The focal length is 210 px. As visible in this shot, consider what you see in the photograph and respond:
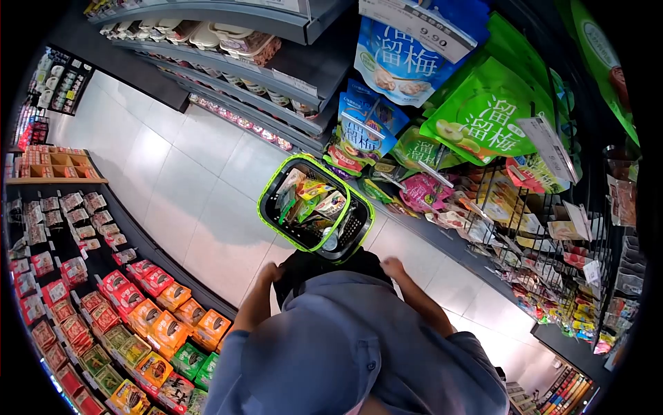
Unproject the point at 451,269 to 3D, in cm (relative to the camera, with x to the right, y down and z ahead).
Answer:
(93.8, 47.0, 137.9)

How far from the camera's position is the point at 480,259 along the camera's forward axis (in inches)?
46.07

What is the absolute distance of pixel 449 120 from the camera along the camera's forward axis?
297mm

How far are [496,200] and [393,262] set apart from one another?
40.5cm

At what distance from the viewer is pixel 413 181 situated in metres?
0.835

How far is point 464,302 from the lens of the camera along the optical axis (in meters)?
1.433

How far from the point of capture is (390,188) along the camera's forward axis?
1.229 meters

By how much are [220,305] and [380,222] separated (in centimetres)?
130.1

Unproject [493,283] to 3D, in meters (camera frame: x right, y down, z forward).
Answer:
(1.320, 0.606, 1.240)

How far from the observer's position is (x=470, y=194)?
0.691 meters

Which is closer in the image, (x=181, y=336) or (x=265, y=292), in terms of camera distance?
(x=265, y=292)

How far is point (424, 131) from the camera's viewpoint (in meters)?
0.373

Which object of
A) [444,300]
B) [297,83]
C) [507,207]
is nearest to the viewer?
[297,83]

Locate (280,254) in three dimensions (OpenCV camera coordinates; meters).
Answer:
(-0.329, 0.312, 1.391)

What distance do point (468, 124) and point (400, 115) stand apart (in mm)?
213

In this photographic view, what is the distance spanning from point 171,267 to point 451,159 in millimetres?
1877

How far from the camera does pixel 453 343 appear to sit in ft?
0.812

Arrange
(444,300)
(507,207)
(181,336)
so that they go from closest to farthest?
(507,207)
(181,336)
(444,300)

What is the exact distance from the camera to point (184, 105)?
4.147 ft

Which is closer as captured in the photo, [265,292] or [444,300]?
[265,292]

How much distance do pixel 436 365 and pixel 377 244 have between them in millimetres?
1279

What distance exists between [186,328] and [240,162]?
119.4 centimetres

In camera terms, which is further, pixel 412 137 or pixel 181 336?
pixel 181 336
